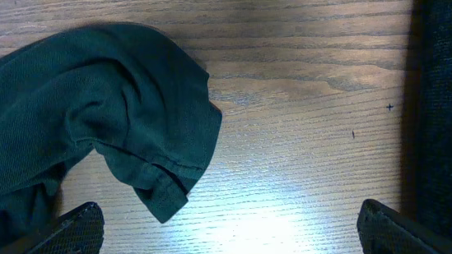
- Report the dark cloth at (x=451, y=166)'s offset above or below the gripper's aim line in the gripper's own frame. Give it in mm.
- 37 mm down
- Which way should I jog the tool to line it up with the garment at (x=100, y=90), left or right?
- left
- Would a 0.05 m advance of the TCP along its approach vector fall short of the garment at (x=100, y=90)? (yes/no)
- yes
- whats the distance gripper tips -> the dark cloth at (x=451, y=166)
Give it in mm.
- approximately 180 mm
